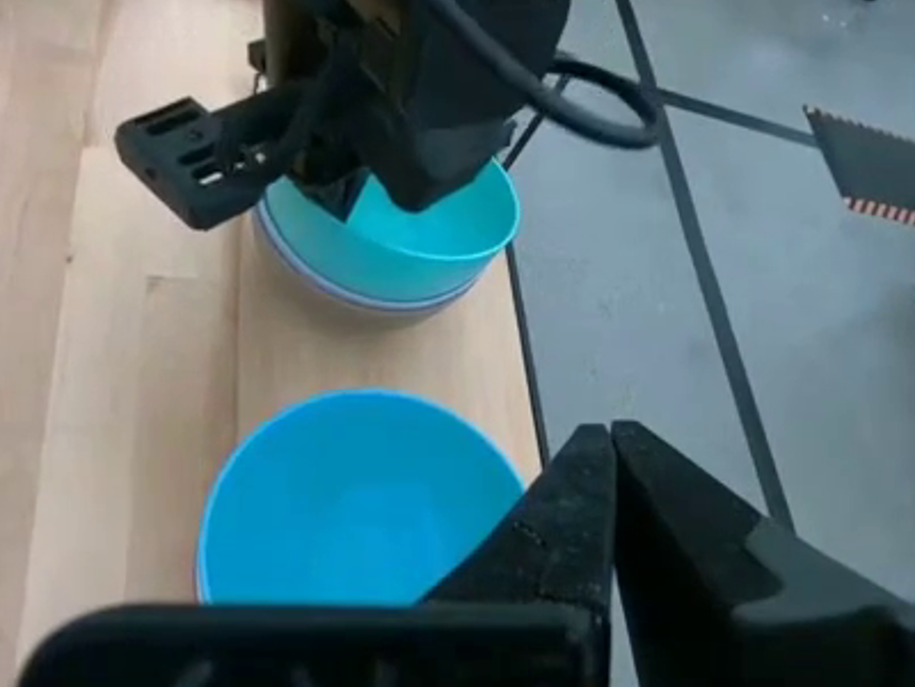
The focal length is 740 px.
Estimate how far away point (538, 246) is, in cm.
184.7
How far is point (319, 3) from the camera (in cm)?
27.4
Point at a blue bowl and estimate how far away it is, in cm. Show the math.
Location: (399, 255)
Edge pixels: (293, 249), (515, 226)
Apparent size = √((515 − 293)² + (249 − 226)²) = 223 px
Actual size ≈ 12.5 cm
Depth = focal length × actual size / apparent size = 740 × 12.5 / 223 = 41.5 cm
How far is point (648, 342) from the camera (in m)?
1.861
